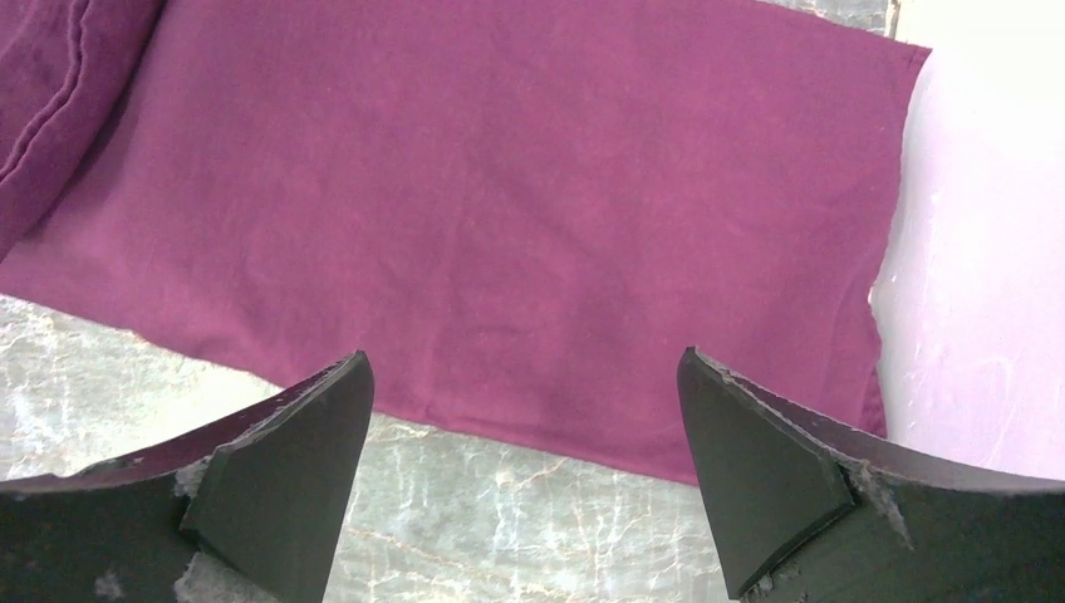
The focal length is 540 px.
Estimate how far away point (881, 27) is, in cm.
36.8
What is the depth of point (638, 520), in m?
0.298
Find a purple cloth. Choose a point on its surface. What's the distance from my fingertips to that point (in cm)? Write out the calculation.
Where the fingertips would meet: at (523, 364), depth: about 15.0 cm
Purple cloth: at (519, 194), depth: about 31.7 cm
Forward = object depth - fingertip depth = 31.7 - 15.0 = 16.7 cm
Right of the fingertips: about -0.5 cm
Down from the fingertips: about -8.0 cm
Straight-line distance = sqrt(forward^2 + right^2 + down^2) = sqrt(16.7^2 + (-0.5)^2 + (-8.0)^2) = 18.5 cm
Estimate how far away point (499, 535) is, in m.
0.289
